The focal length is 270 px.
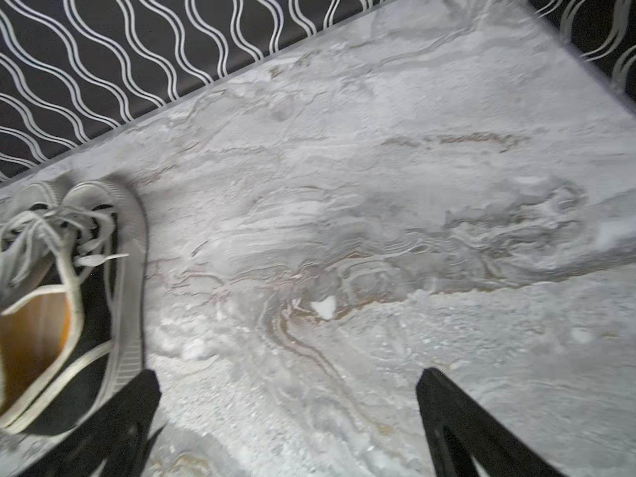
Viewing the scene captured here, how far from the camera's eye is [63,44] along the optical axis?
1.008 ft

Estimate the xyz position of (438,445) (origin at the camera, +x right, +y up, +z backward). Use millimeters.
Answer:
(37, -60, -89)

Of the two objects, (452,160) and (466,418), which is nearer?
(466,418)

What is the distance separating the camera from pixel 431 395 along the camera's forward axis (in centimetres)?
9.2

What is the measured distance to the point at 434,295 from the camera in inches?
8.98

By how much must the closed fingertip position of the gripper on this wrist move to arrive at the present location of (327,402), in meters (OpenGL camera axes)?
(0.015, -0.071, -0.117)

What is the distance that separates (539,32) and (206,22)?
38.1 cm

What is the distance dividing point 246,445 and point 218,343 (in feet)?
0.26

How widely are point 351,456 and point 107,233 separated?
12.07 inches

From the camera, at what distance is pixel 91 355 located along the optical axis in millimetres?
211

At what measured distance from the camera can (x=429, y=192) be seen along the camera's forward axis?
0.841ft

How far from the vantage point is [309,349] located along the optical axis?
0.745 ft

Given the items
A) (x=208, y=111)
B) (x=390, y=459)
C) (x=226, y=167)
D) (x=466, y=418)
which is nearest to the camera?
(x=466, y=418)

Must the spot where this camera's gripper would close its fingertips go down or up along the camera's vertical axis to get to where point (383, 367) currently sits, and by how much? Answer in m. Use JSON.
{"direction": "down", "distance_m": 0.044}

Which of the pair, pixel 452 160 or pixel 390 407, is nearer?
pixel 390 407

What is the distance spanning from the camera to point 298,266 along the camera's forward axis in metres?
0.25

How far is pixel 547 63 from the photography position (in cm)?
28.5

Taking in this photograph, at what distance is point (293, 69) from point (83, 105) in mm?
317

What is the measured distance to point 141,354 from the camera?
24.4cm

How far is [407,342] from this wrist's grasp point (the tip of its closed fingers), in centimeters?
14.9

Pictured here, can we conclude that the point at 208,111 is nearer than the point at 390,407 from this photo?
No

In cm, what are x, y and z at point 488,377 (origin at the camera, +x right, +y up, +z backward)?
(12.0, -9.2, -20.6)

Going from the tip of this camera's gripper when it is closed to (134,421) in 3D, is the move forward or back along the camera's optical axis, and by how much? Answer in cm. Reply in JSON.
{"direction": "back", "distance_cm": 2.2}

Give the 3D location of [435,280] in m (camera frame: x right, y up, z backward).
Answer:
(0.095, -0.032, -0.231)

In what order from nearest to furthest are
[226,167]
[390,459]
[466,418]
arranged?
[466,418] < [390,459] < [226,167]

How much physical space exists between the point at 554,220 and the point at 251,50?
1.265ft

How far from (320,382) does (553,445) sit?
15.2cm
